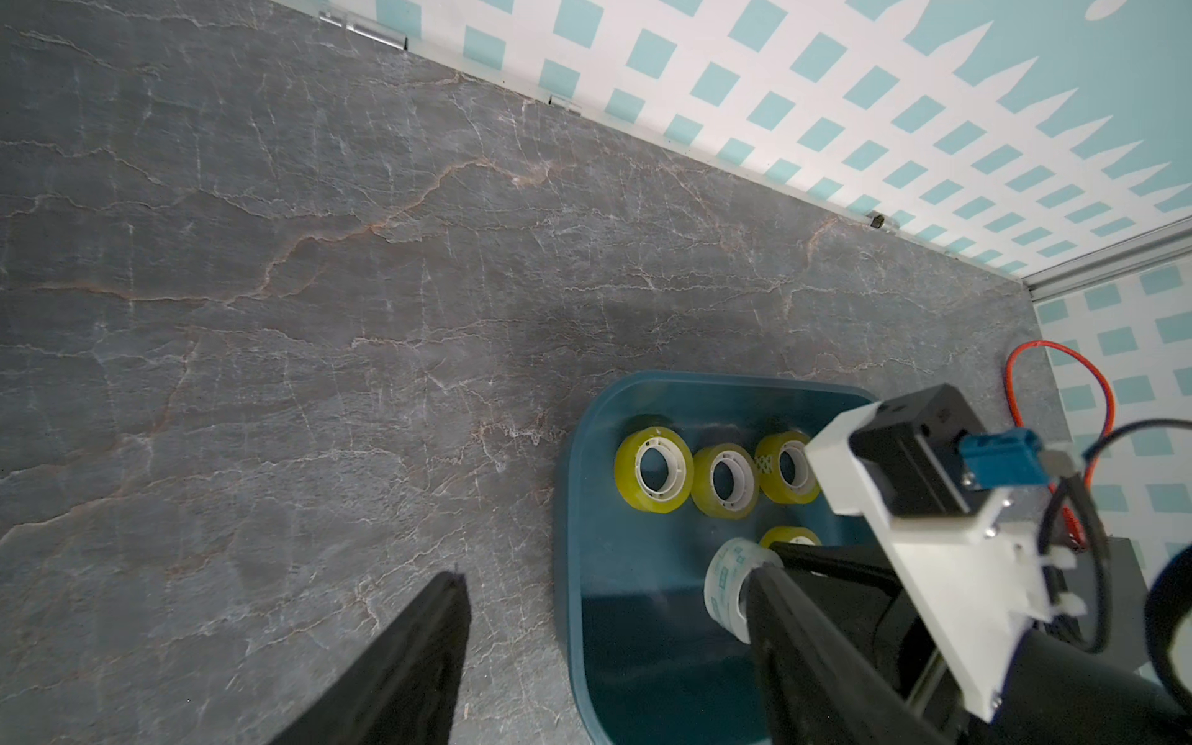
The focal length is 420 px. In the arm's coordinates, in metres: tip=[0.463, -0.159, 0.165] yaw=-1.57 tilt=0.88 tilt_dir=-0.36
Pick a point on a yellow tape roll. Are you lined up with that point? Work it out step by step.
Yellow tape roll: at (730, 508)
Going straight down, the gripper lands at: (491, 551)
Error right in the picture ≈ 0.151 m
Error up in the picture ≈ 0.021 m
Picture right, in the arm's axes = (cos(yaw), sin(yaw)) = (cos(-1.57), sin(-1.57)) = (0.001, -1.000)
Picture up, in the arm's axes = (-sin(yaw), cos(yaw)) = (1.000, 0.001)
Move = error right × picture right + error up × picture up = 0.151 × (0.001, -1.000) + 0.021 × (1.000, 0.001) = (0.021, -0.151) m
Goal = tip + move = (0.463, -0.159) + (0.021, -0.151) = (0.484, -0.310) m
Distance to move = √(0.021² + (-0.151)²) = 0.152 m
Lined up (within 0.02 m)? 0.152 ≥ 0.02, so no
